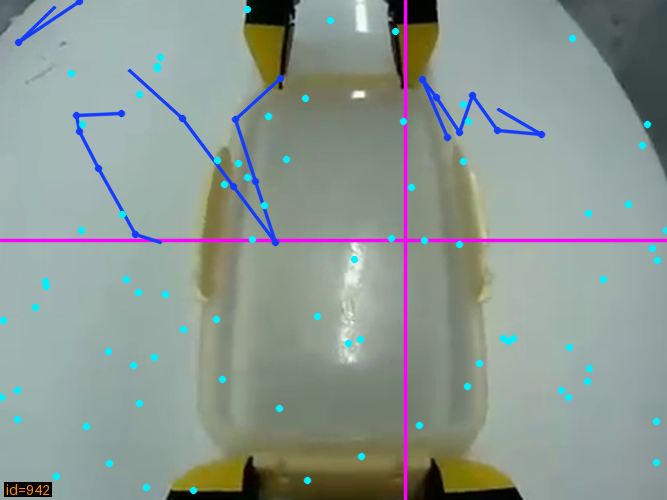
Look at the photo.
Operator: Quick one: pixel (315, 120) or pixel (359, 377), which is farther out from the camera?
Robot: Pixel (315, 120)
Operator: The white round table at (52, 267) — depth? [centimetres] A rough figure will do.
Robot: 15 centimetres
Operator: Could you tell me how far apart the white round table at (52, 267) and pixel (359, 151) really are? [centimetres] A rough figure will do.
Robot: 19 centimetres
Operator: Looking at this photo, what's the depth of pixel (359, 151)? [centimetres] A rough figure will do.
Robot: 17 centimetres
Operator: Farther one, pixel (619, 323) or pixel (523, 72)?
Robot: Pixel (523, 72)
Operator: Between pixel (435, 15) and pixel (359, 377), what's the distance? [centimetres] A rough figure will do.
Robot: 17 centimetres
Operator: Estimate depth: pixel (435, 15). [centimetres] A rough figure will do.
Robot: 14 centimetres
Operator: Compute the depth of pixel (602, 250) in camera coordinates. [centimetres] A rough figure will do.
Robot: 15 centimetres
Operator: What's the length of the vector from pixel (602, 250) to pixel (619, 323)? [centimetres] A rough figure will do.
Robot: 4 centimetres
